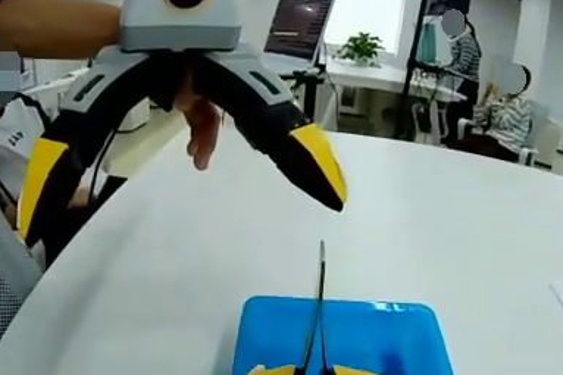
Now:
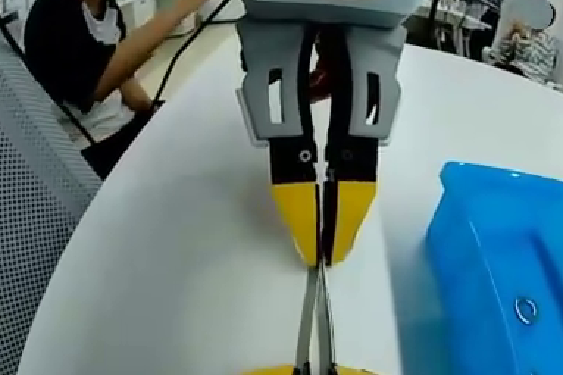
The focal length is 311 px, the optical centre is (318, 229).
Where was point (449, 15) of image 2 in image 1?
[423, 89]
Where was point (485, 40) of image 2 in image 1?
[463, 111]
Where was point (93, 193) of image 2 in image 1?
[38, 278]
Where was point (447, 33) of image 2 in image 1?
[424, 106]
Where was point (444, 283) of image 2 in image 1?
out of view
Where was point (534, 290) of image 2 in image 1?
out of view
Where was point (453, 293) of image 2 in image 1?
out of view
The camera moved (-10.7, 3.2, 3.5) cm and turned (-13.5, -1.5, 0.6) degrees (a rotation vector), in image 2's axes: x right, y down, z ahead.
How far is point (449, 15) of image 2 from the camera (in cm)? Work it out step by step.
Same point in image 1: (423, 89)
Lens distortion: too large to triangulate
Depth by eye ≈ 154.7 cm
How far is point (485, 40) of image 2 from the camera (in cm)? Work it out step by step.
Same point in image 1: (463, 111)
Lens distortion: too large to triangulate
Depth by eye ≈ 172.4 cm
